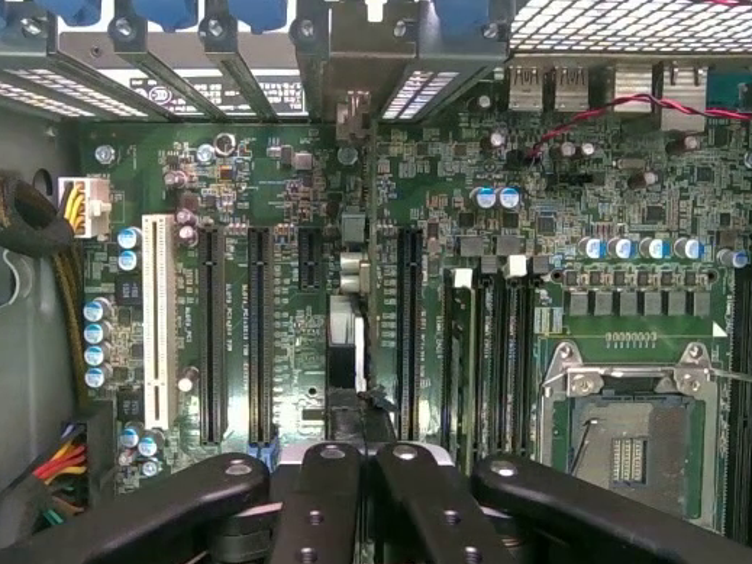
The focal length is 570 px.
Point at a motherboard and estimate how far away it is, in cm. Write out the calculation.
Location: (528, 302)
Edge pixels: (85, 291), (733, 324)
Size in the image = √((733 − 85)² + (324 − 291)²) = 649 px
Actual size ≈ 27.4 cm
Distance = focal length × actual size ÷ size in the image = 570 × 27.4 ÷ 649 = 24.1 cm
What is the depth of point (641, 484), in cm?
24.1
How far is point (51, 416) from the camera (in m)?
0.223
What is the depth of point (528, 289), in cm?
23.4
